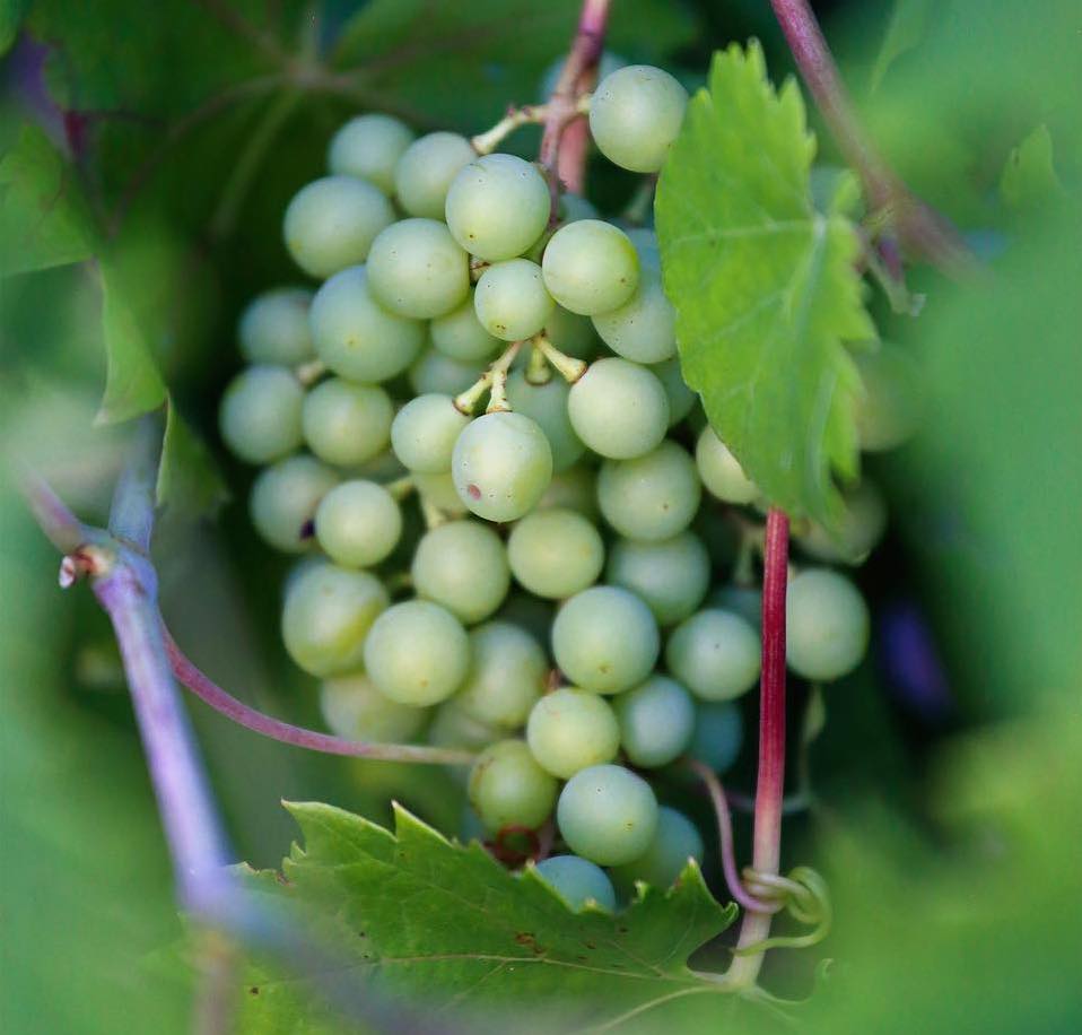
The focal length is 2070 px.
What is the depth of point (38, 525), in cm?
28.3
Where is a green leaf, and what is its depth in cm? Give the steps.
Location: (476, 930)
Edge pixels: (259, 883), (726, 998)
Size in the image = √((726 - 259)² + (998 - 883)²) = 481 px
Actual size ≈ 6.1 cm
Distance from the camera = focal length × actual size / size in the image = 2070 × 6.1 / 481 = 26.3 cm
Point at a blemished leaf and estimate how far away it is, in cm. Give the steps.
Location: (764, 286)
Edge pixels: (720, 55), (804, 513)
Size in the image = √((804 - 720)² + (513 - 55)²) = 466 px
Actual size ≈ 5.5 cm
Distance from the camera = focal length × actual size / size in the image = 2070 × 5.5 / 466 = 24.4 cm
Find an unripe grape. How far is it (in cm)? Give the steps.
Location: (331, 618)
Edge pixels: (304, 669), (355, 572)
Size in the image = √((355 - 304)² + (669 - 572)²) = 110 px
Actual size ≈ 1.6 cm
Distance from the camera = focal length × actual size / size in the image = 2070 × 1.6 / 110 = 30.1 cm
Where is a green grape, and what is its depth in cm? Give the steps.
Location: (361, 330)
Edge pixels: (320, 289), (401, 371)
Size in the image = √((401 - 320)² + (371 - 289)²) = 115 px
Actual size ≈ 1.6 cm
Distance from the camera = focal length × actual size / size in the image = 2070 × 1.6 / 115 = 28.8 cm
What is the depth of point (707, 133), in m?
0.251
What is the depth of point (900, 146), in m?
0.268
